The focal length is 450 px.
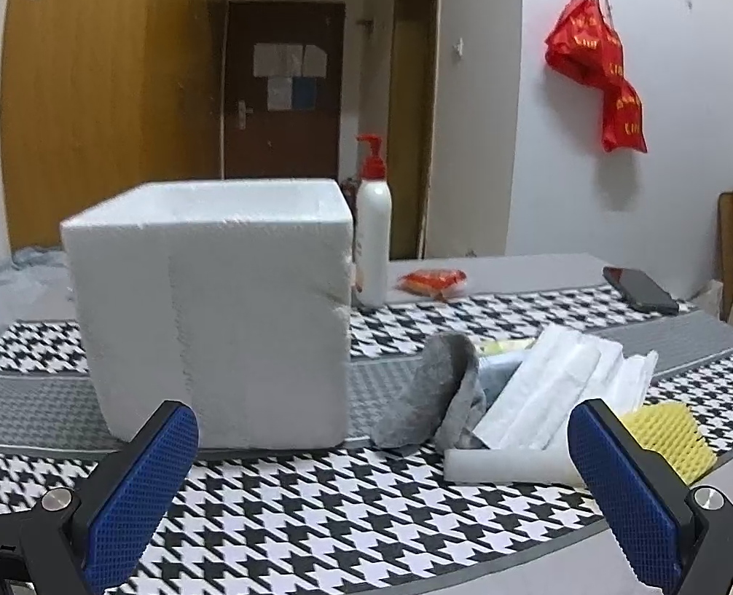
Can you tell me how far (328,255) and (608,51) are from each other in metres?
1.58

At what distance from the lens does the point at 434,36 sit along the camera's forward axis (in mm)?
2015

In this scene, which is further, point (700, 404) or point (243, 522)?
point (700, 404)

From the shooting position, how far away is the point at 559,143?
1.47 m

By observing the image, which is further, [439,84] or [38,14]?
[439,84]

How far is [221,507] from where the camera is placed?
0.24 metres

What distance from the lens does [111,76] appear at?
3.830ft

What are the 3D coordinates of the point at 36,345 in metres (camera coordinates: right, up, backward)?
(-0.365, -0.059, -0.398)

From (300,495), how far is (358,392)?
0.12 m

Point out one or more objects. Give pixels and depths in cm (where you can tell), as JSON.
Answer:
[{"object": "grey cloth", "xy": [437, 389], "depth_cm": 29.4}, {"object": "houndstooth cloth", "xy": [269, 523], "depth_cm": 23.7}, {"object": "yellow foam net", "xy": [674, 440]}, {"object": "white foam box", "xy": [215, 316], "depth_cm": 25.3}, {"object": "white foam roll", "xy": [506, 467], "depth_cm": 26.9}, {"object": "white foam sheets", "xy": [568, 385], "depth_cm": 30.2}]

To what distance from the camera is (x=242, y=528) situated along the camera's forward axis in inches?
9.12

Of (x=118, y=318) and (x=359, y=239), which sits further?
(x=359, y=239)

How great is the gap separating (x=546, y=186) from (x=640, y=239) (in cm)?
60.7

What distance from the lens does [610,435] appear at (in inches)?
3.47

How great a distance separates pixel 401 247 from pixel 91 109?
7.529 feet

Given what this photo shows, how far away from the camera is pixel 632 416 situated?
0.862 ft

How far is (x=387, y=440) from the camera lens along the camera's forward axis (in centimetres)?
29.5

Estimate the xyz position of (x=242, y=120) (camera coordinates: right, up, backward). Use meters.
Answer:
(-1.100, 1.535, -3.607)
